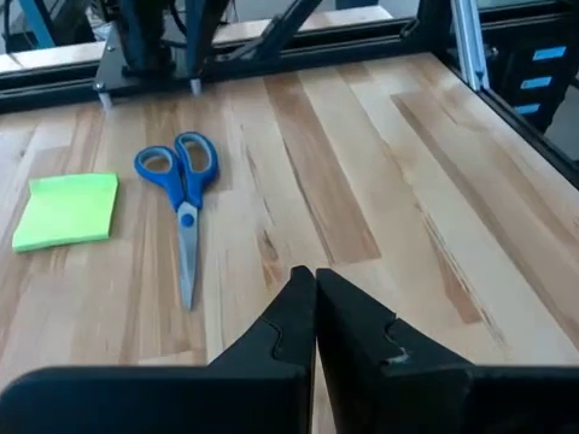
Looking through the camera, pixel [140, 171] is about 36.2 centimetres away.
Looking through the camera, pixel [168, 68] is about 46.7 centimetres away.
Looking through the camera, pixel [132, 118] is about 44.0 centimetres away.
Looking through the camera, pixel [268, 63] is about 48.5 centimetres away.
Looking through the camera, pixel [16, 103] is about 46.0 centimetres away.
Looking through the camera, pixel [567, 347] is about 23.5 centimetres away.
